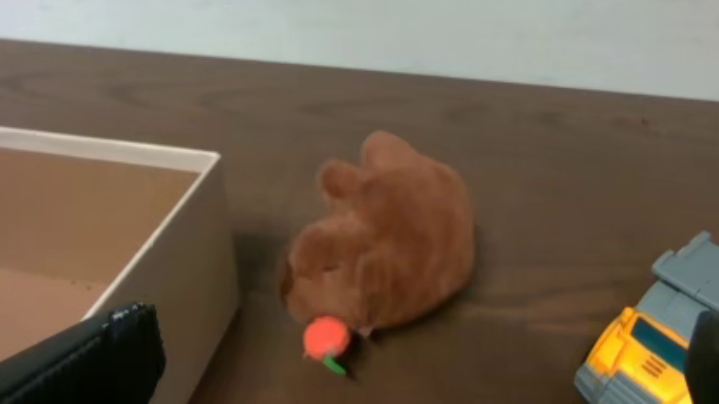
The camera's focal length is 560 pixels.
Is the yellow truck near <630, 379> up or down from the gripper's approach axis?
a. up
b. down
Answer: b
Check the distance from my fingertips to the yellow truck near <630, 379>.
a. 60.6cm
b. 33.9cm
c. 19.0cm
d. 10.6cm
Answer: c
